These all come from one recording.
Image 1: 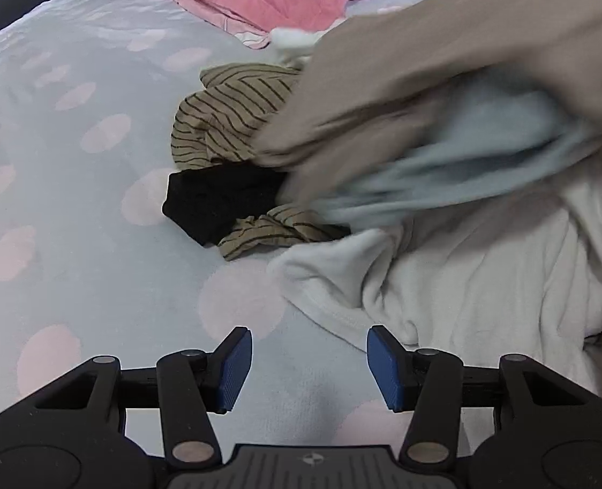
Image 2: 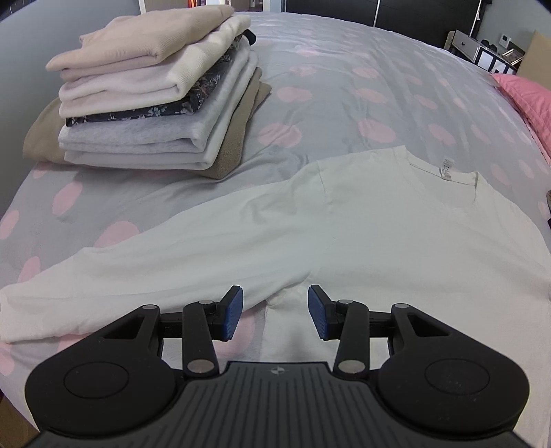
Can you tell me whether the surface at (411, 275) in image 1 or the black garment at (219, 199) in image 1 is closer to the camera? Closer: the surface at (411, 275) in image 1
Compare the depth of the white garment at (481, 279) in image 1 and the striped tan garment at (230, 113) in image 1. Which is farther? The more distant is the striped tan garment.
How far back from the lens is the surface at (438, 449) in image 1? Depth: 6.2 cm.
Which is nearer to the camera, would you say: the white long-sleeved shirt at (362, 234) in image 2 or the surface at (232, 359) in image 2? Looks like the surface at (232, 359) in image 2.
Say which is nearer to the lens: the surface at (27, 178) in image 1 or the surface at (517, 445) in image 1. It looks like the surface at (517, 445) in image 1 is nearer.
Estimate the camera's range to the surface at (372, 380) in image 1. About 25.3 cm from the camera.
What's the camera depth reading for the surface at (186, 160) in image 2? 29.4 cm, roughly.
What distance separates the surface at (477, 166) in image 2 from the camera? 40.6 cm.
